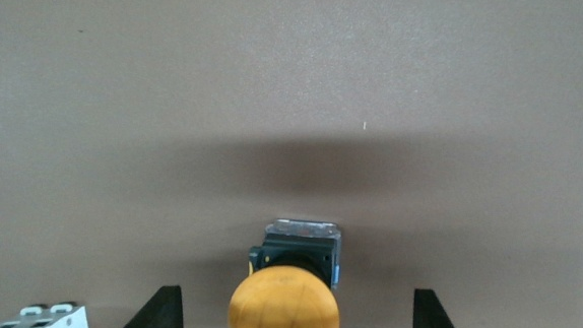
1. Depth of the orange-yellow button seen at (282, 320) from the viewer?
133 millimetres
2. Lateral offset, tool tip to the orange-yellow button seen at (282, 320)?
Left: 5 millimetres
